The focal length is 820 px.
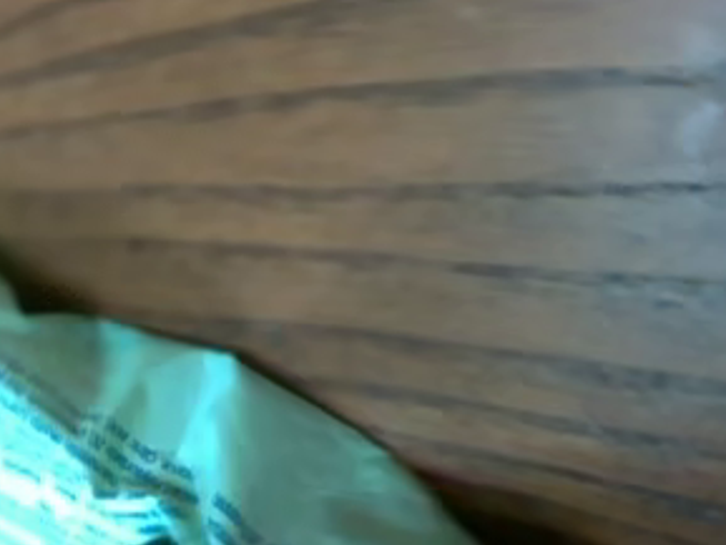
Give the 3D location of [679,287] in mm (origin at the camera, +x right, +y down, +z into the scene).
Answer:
(27, 1, 74)

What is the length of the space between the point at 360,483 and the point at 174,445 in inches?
0.87

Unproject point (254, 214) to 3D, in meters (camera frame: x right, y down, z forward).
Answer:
(-0.014, -0.007, 0.101)

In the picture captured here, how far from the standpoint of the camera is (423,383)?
9.0cm

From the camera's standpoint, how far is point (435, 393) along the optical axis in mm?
89

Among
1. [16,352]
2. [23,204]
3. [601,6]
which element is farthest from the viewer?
[23,204]

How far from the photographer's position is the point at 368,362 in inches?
3.70

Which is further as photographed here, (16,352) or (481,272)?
(16,352)

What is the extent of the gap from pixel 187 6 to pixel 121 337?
4.6cm

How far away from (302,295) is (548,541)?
0.038m

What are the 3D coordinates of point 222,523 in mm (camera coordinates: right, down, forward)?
(-15, 26, 82)

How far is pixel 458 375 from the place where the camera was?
0.088 m

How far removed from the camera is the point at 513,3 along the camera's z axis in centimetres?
7.9

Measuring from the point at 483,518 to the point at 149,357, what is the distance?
48 mm

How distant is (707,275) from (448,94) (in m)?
0.030

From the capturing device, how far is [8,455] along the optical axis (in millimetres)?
106

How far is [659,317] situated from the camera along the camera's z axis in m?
0.075

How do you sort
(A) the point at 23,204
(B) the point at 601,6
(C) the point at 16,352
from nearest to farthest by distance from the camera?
(B) the point at 601,6 → (C) the point at 16,352 → (A) the point at 23,204

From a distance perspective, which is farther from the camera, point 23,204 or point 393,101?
point 23,204

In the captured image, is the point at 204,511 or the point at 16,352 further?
the point at 16,352

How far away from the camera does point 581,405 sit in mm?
81

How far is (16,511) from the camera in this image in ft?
0.349

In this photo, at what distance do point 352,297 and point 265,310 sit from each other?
1.4 centimetres
